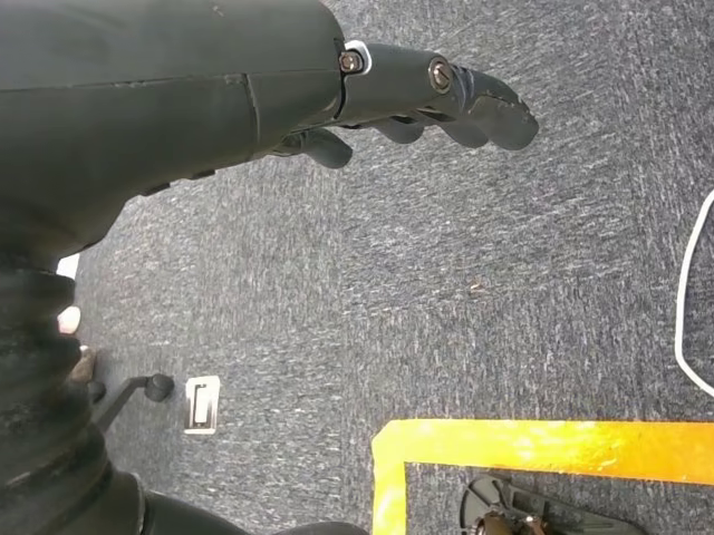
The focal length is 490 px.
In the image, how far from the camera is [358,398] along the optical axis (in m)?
0.642

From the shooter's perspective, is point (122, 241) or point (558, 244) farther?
point (122, 241)

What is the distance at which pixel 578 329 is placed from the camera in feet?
1.625

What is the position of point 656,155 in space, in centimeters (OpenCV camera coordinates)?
(31.9, -12.0, 48.8)

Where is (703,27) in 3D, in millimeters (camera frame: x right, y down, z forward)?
(372, -259, 488)

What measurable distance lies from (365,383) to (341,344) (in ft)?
0.220

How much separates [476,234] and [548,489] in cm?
29.5

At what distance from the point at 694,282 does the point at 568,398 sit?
0.553 ft

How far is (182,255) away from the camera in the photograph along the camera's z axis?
0.957 m

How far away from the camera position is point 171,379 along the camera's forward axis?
0.902m

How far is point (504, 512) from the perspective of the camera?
0.483 meters

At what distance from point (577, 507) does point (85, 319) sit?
3.535ft

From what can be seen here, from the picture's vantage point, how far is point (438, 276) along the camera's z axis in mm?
607

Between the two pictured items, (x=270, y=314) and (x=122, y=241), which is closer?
(x=270, y=314)

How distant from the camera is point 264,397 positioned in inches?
29.46

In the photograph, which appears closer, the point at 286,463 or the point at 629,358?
the point at 629,358

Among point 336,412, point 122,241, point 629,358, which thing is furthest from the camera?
point 122,241

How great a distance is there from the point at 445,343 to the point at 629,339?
0.205m

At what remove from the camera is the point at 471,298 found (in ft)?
1.886

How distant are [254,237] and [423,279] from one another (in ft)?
1.122

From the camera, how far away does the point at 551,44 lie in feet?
1.936

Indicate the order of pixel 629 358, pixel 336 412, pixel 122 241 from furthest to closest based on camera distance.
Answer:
pixel 122 241 → pixel 336 412 → pixel 629 358

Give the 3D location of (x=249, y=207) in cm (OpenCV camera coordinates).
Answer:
(-18.5, -10.4, 86.0)
